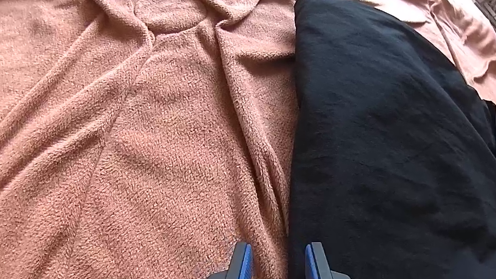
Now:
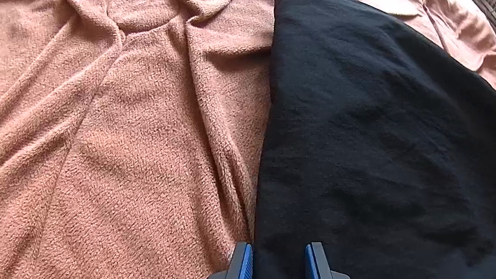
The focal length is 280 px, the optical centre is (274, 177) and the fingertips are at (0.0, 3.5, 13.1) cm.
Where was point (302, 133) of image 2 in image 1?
[330, 134]
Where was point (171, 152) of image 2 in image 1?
[208, 152]
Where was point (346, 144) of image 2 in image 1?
[370, 144]
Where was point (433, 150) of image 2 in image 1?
[446, 150]
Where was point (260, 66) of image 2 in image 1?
[287, 72]
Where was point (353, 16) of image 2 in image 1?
[368, 23]
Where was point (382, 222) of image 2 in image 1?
[401, 218]
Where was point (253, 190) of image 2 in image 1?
[288, 189]
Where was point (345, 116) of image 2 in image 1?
[367, 116]
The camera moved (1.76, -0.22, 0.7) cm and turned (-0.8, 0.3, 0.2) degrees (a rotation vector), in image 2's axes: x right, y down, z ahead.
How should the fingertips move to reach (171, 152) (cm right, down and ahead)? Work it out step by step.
In image 1: (208, 152)
Lens distortion: too large to triangulate
Estimated depth ~ 13.6 cm
Right of the camera ~ -5.3 cm
Down from the camera ~ -1.3 cm
From the fingertips = (right, down, depth) - fingertips = (-5.3, -1.3, 13.6) - (0.0, 3.5, 13.1) = (-5.3, -4.8, 0.5) cm
Is that point where the fingertips would close? no
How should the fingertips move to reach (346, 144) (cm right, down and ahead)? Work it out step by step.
In image 1: (370, 144)
Lens distortion: too large to triangulate
Estimated depth ~ 14.5 cm
Right of the camera ~ 3.9 cm
Down from the camera ~ -1.8 cm
From the fingertips = (right, down, depth) - fingertips = (3.9, -1.8, 14.5) - (0.0, 3.5, 13.1) = (3.9, -5.3, 1.4) cm
Is that point where the fingertips would close? no
